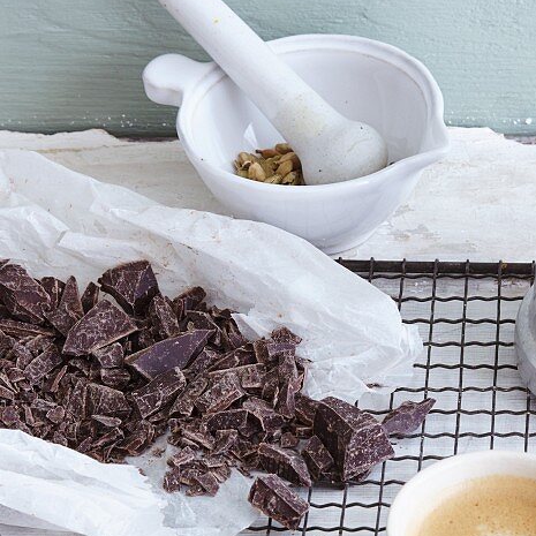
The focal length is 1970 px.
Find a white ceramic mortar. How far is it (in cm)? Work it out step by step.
Pixel: (344, 88)
Edges: (146, 93), (448, 141)
Size in pixels = sqrt((448 - 146)^2 + (141 - 93)^2) = 306 px
True size ≈ 12.4 cm
Distance = focal length * true size / size in pixels = 1970 * 12.4 / 306 = 79.8 cm
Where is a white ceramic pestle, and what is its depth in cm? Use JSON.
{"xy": [265, 78], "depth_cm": 77.8}
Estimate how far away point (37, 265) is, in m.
0.78
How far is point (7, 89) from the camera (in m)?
0.87
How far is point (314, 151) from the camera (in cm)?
78.1
